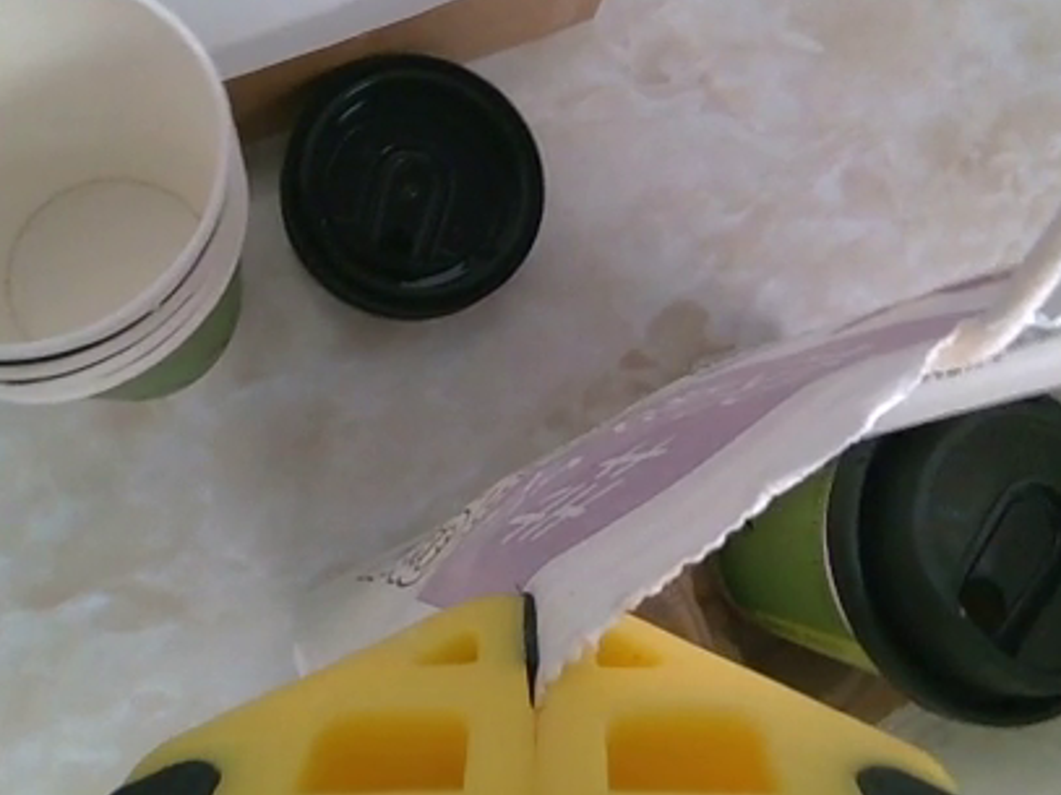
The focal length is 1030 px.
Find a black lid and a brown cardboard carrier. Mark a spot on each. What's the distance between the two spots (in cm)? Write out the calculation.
Black lid: at (410, 181), depth ≈ 36.1 cm
Brown cardboard carrier: at (574, 1), depth ≈ 38.9 cm
Difference in the image plane ≈ 9.2 cm
Depth difference = 38.9 - 36.1 = 2.8 cm
Distance = √(difference in the image plane² + depth difference²) = √(9.2² + 2.8²) = 9.6 cm
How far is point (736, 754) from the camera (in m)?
0.07
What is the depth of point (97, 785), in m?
0.32
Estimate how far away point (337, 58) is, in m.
0.34
